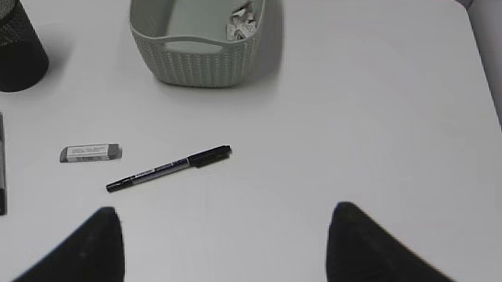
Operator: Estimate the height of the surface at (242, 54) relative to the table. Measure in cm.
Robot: It's 6.5 cm up.
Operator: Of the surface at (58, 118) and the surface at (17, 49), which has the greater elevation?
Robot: It's the surface at (17, 49).
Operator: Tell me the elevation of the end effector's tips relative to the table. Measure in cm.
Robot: I'd estimate 31.0 cm.
